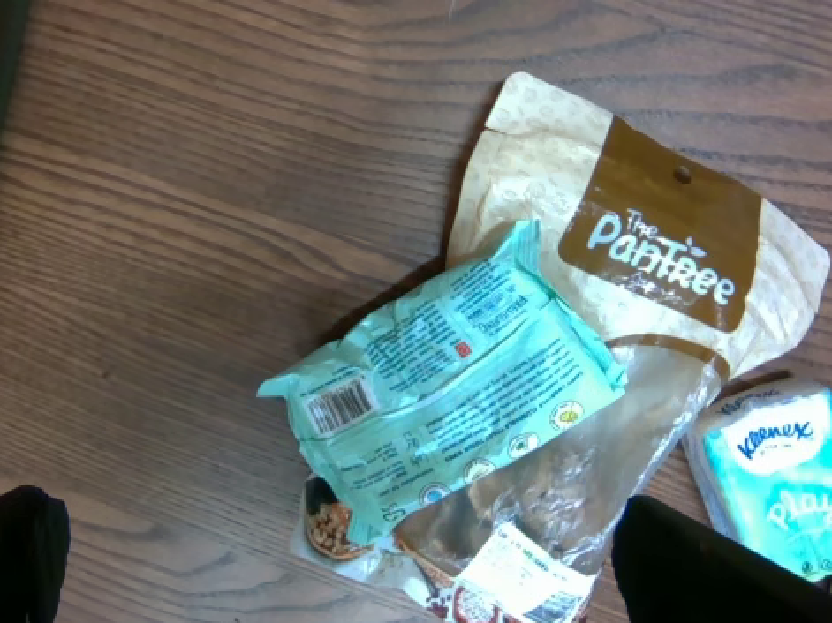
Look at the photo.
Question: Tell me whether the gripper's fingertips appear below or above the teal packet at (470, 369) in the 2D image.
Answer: The gripper's fingertips appear below the teal packet at (470, 369) in the 2D image.

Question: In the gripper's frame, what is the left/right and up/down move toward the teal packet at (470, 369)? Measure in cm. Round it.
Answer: Move 5 cm right and 4 cm down.

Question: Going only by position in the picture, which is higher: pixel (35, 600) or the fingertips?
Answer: The fingertips are higher in the picture.

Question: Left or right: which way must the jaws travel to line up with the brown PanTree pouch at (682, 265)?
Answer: Right, that's it.

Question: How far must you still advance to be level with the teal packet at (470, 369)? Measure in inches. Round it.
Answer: Approximately 4 in.

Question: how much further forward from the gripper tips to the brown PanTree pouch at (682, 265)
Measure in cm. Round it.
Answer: Still 12 cm.

